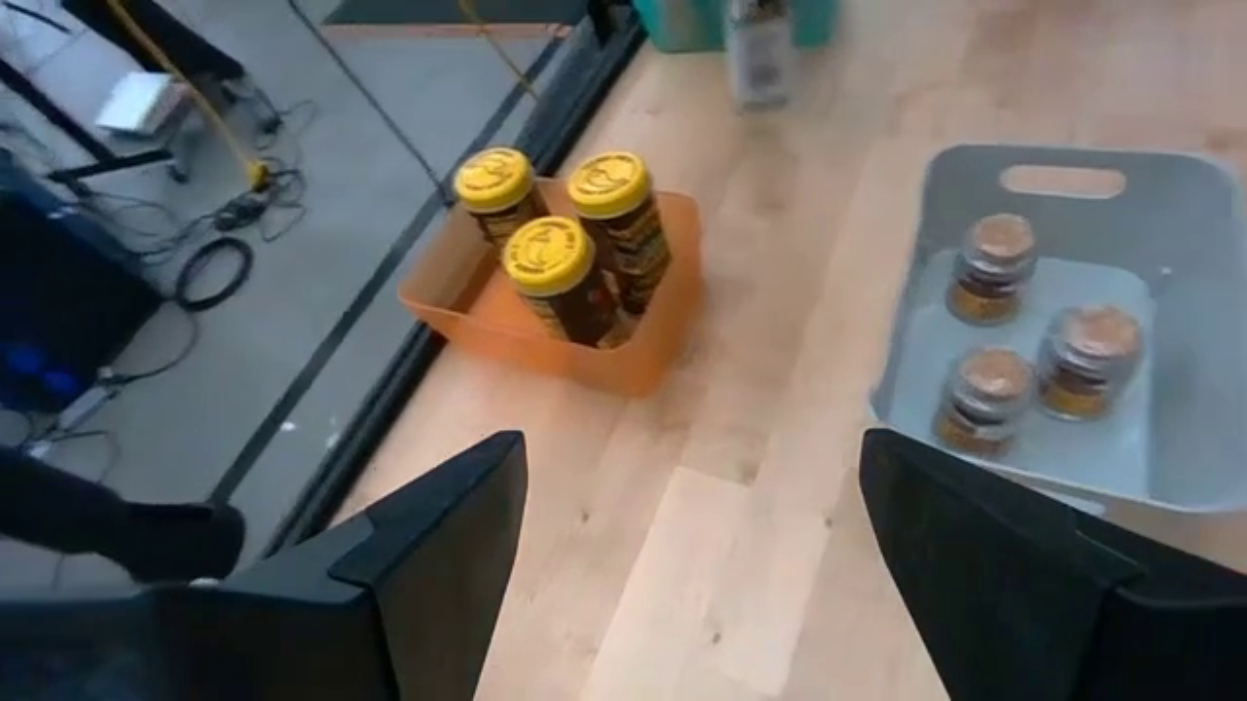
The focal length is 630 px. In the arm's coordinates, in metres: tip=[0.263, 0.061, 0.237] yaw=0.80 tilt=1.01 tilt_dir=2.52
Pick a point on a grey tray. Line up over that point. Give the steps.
Grey tray: at (1140, 246)
Where the gripper would land: (766, 697)
Error right in the image ≈ 0.236 m
Error up in the image ≈ 0.212 m
Image right, in the arm's axes = (cos(yaw), sin(yaw)) = (cos(0.80), sin(0.80)) = (0.697, 0.717)
Image up, in the arm's axes = (-sin(yaw), cos(yaw)) = (-0.717, 0.697)
Move = error right × image right + error up × image up = 0.236 × (0.697, 0.717) + 0.212 × (-0.717, 0.697) = (0.012, 0.317) m
New position = tip + move = (0.263, 0.061) + (0.012, 0.317) = (0.275, 0.378) m
Distance to move = √(0.012² + 0.317²) = 0.317 m
Lined up already (within 0.02 m)? 0.317 ≥ 0.02, so no
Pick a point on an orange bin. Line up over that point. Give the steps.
Orange bin: at (456, 291)
Where the gripper would land: (766, 697)
Error right in the image ≈ -0.194 m
Error up in the image ≈ 0.276 m
Image right, in the arm's axes = (cos(yaw), sin(yaw)) = (cos(0.80), sin(0.80)) = (0.697, 0.717)
Image up, in the arm's axes = (-sin(yaw), cos(yaw)) = (-0.717, 0.697)
Move = error right × image right + error up × image up = -0.194 × (0.697, 0.717) + 0.276 × (-0.717, 0.697) = (-0.333, 0.053) m
New position = tip + move = (0.263, 0.061) + (-0.333, 0.053) = (-0.070, 0.114) m
Distance to move = √((-0.333)² + 0.053²) = 0.337 m
Lined up already (within 0.02 m)? 0.337 ≥ 0.02, so no
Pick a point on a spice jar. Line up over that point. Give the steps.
Spice jar: at (994, 271)
Where the gripper would land: (766, 697)
Error right in the image ≈ 0.147 m
Error up in the image ≈ 0.187 m
Image right, in the arm's axes = (cos(yaw), sin(yaw)) = (cos(0.80), sin(0.80)) = (0.697, 0.717)
Image up, in the arm's axes = (-sin(yaw), cos(yaw)) = (-0.717, 0.697)
Move = error right × image right + error up × image up = 0.147 × (0.697, 0.717) + 0.187 × (-0.717, 0.697) = (-0.032, 0.236) m
New position = tip + move = (0.263, 0.061) + (-0.032, 0.236) = (0.231, 0.297) m
Distance to move = √((-0.032)² + 0.236²) = 0.238 m
Lined up already (within 0.02 m)? 0.238 ≥ 0.02, so no
